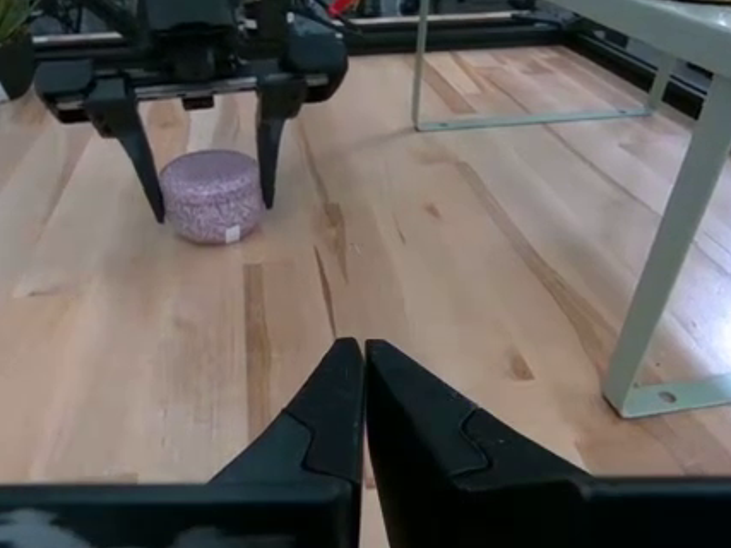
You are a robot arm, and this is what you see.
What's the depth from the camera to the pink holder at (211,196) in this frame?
31.9 cm
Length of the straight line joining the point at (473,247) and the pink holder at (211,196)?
16.0 cm
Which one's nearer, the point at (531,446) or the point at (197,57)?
the point at (531,446)
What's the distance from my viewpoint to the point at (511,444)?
6.8 cm
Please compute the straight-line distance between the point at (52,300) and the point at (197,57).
16.2 cm
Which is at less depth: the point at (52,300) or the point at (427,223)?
the point at (52,300)
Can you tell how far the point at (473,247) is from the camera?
34.7 cm
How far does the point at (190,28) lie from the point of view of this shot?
30.4 cm
